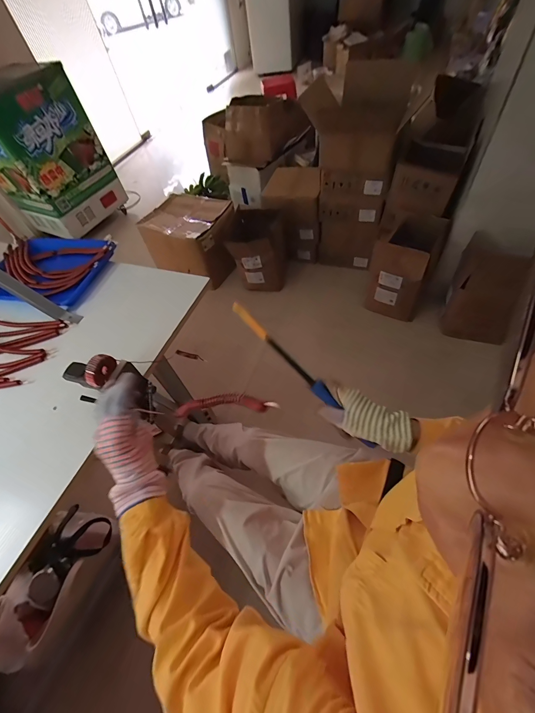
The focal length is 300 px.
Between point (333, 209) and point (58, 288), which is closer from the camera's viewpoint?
point (58, 288)

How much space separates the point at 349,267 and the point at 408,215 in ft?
1.425

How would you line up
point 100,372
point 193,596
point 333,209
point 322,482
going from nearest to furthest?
1. point 193,596
2. point 100,372
3. point 322,482
4. point 333,209

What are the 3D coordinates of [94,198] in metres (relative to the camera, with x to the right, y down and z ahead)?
(-1.200, -1.098, 2.036)

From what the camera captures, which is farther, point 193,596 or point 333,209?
point 333,209

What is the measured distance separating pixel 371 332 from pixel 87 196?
6.771 feet

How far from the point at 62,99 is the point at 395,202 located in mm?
1930

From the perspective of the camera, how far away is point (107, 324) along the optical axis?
654 mm

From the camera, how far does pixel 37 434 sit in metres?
0.552

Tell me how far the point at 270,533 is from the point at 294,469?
0.129 m

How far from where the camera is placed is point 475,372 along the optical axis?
158.1 cm

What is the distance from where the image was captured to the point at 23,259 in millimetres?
795

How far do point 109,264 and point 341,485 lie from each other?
0.757 meters

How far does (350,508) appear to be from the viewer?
486 mm

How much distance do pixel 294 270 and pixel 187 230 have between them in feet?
2.180

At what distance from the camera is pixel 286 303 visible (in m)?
1.776

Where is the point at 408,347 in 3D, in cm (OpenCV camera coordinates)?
(76.3, -5.3, 164.0)

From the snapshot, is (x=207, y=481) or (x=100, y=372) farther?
(x=207, y=481)

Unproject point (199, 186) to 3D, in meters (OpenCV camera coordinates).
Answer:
(-0.458, -1.144, 1.985)

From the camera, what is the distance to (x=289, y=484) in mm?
649

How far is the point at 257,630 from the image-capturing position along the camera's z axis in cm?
28.2

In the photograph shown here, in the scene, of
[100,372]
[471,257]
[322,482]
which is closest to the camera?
[100,372]

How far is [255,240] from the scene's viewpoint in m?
1.396
